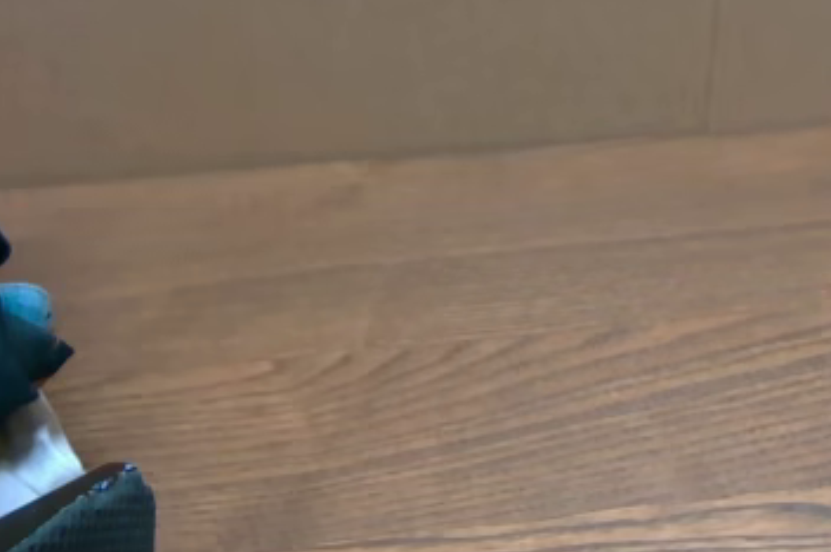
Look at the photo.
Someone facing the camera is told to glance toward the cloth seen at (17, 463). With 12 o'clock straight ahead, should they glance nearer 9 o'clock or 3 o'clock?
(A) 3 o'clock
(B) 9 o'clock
(A) 3 o'clock

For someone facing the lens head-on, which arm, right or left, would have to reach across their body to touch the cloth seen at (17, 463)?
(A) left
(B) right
(A) left

